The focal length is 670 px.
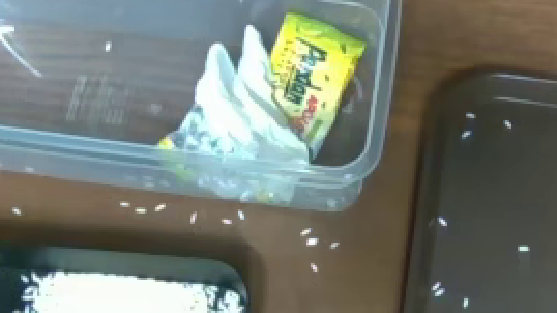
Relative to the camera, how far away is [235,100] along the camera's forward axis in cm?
40.9

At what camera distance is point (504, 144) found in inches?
17.32

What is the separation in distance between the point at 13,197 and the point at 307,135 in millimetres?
200

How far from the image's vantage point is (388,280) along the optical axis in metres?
0.42

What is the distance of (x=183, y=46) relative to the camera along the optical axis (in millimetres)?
490

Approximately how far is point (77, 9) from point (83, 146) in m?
0.15

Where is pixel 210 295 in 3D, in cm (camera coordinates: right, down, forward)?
(-4.1, 8.6, 42.1)

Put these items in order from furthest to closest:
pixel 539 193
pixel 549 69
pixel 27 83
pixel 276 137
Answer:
pixel 27 83 > pixel 549 69 > pixel 539 193 > pixel 276 137

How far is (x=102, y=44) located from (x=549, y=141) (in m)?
0.32

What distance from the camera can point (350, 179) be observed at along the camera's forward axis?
34.7 centimetres

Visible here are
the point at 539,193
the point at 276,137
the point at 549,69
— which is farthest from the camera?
the point at 549,69

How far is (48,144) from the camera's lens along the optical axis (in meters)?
0.37

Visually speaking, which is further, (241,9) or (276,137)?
(241,9)

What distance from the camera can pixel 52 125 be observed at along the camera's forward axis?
1.574 feet

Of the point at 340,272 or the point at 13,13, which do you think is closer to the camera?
the point at 340,272

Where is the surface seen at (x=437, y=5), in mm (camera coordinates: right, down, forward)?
(117, -111, 487)

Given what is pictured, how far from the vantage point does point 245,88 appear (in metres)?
0.42

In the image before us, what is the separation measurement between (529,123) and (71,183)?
1.019 feet

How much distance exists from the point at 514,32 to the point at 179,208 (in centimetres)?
26.6

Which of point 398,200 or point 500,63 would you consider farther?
point 500,63

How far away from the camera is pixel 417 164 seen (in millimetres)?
442

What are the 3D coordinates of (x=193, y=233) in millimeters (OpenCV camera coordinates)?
(-54, 50, 443)

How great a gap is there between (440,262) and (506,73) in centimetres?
14.2
